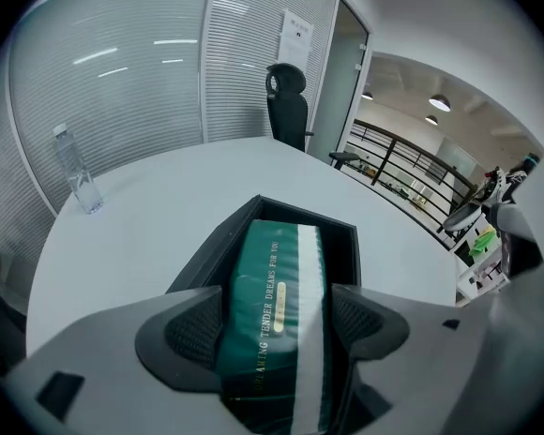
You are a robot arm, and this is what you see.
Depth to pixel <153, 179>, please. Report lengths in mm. 339
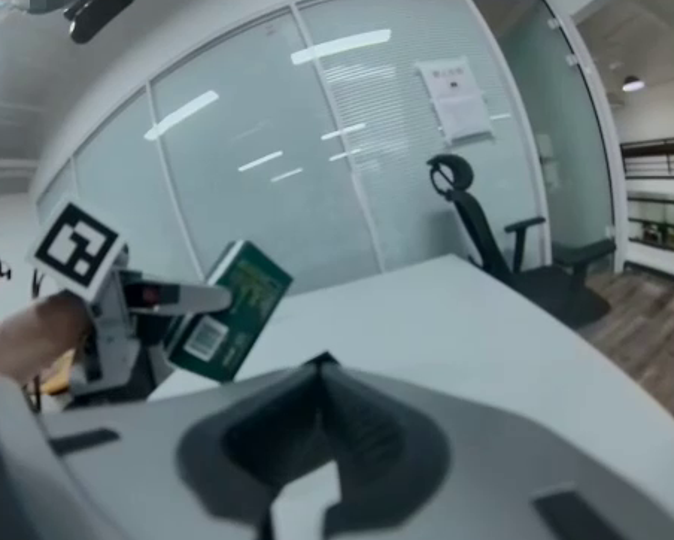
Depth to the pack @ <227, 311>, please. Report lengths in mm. 221
